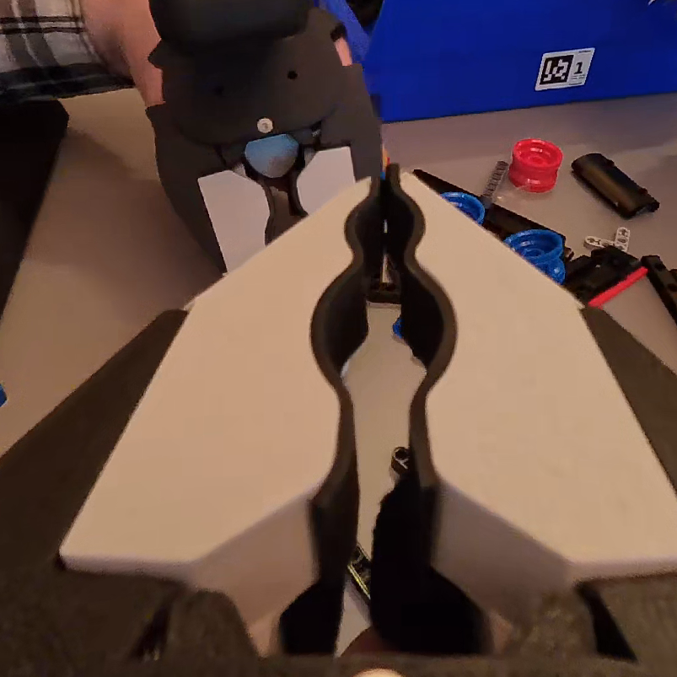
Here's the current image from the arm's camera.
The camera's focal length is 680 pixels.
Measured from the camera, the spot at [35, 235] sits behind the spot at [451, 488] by 30 centimetres.
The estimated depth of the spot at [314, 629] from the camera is 25 centimetres.
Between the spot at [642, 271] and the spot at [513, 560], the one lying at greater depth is the spot at [642, 271].
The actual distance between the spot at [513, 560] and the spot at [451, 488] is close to 1 centimetre.
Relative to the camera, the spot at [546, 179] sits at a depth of 40 centimetres.
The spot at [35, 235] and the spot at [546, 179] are 30 centimetres apart.
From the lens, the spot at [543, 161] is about 41 centimetres away.
